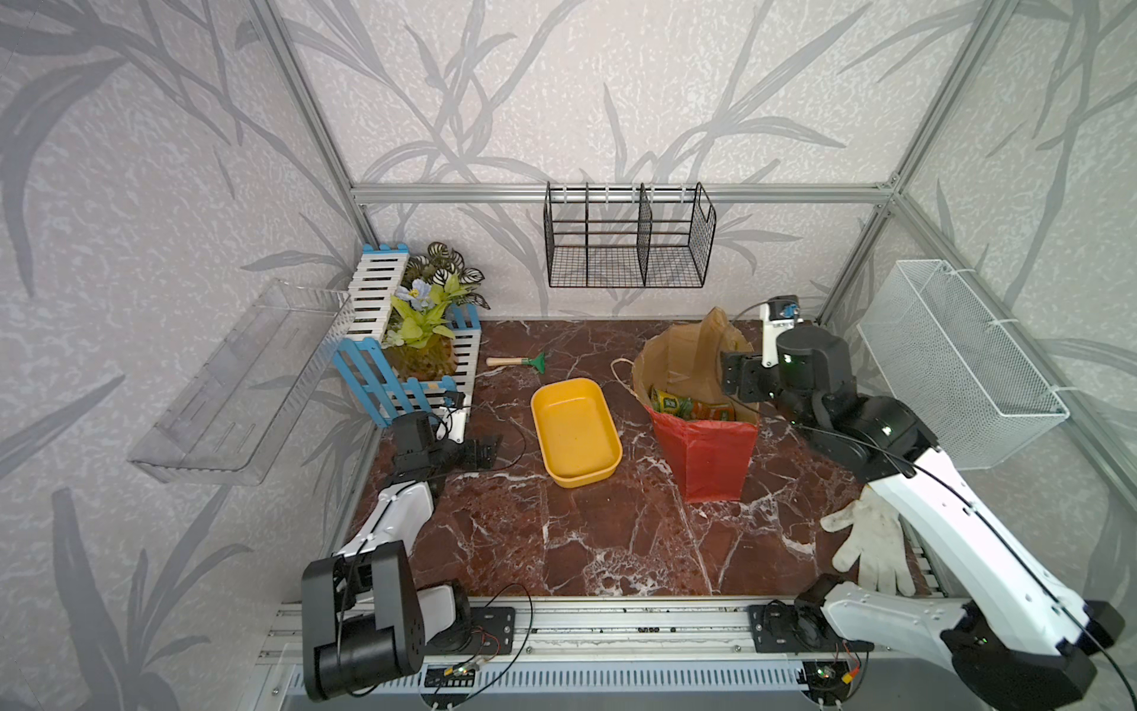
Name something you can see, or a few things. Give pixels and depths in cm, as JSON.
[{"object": "black wire basket", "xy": [594, 236], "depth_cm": 107.6}, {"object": "small green rake", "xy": [540, 362], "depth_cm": 116.1}, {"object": "potted artificial plant", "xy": [423, 343], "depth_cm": 92.3}]
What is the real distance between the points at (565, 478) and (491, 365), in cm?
39.8
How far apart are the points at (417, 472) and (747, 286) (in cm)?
95.3
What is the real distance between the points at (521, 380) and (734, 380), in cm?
62.5
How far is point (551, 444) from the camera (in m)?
0.975
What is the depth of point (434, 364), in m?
1.068
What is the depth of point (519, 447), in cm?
98.8
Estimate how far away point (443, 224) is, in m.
1.045
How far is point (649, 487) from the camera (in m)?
0.923
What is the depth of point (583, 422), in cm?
102.1
